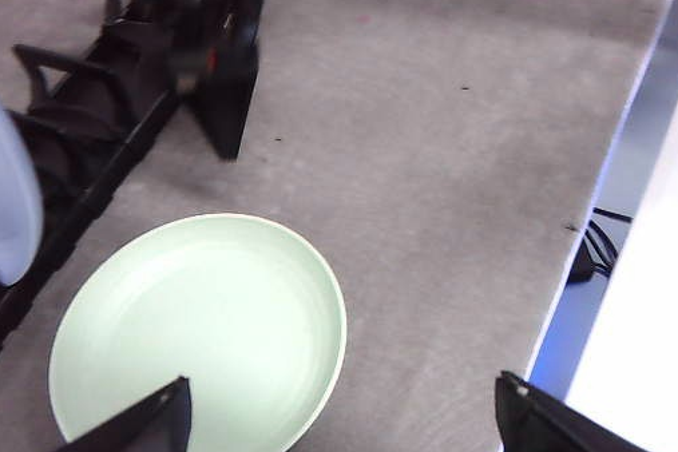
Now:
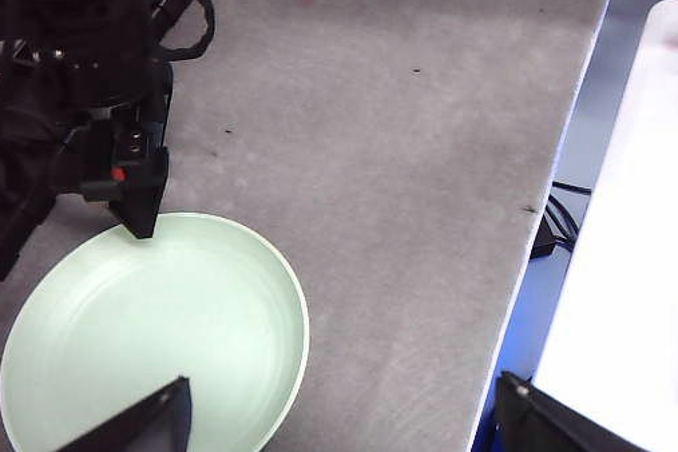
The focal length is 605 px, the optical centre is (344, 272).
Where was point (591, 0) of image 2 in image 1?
[643, 27]
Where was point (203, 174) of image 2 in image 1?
[253, 179]
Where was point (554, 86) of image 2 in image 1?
[601, 108]
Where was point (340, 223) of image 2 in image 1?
[381, 232]
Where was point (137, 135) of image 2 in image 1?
moved
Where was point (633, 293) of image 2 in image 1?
[673, 316]
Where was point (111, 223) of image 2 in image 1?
[162, 222]
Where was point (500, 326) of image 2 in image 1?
[536, 341]
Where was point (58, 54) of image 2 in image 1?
moved
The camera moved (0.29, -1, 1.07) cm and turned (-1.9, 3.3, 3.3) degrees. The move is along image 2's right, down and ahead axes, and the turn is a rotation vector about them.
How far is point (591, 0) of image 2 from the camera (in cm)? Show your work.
Match in image 1: (643, 27)
Lens distortion: small
With the camera's turn undone = (643, 27) rotated by (1.9, -3.3, -3.3) degrees = (590, -6)
Shift in y = -6 - 0 = -6 px, too small to triangulate
Depth by eye ≈ 52.4 cm
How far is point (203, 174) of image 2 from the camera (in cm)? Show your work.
Match in image 1: (253, 179)
Lens distortion: small
With the camera's turn undone = (253, 179) rotated by (1.9, -3.3, -3.3) degrees = (211, 164)
Shift in y = 164 - 174 = -10 px
Pixels from centre = 164 - 272 = -108 px
Depth = (focal length * move down - pixels from centre * move ahead) / shift = (605 * (-1) - (-108) * 1.07) / (-10) = (-605 - (-115.56)) / (-10) = -489.44 / (-10) = 48.9 cm
